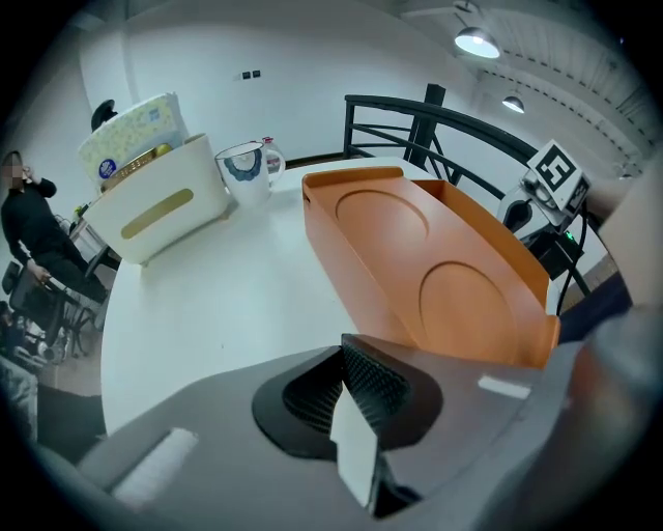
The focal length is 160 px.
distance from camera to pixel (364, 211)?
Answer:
around 12.7 centimeters
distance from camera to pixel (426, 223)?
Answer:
around 11.8 centimeters
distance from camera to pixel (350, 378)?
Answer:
around 8.8 centimeters
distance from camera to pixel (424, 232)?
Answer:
around 11.1 centimeters
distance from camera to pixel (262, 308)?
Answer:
around 14.8 centimeters
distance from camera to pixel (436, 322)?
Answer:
around 7.4 centimeters
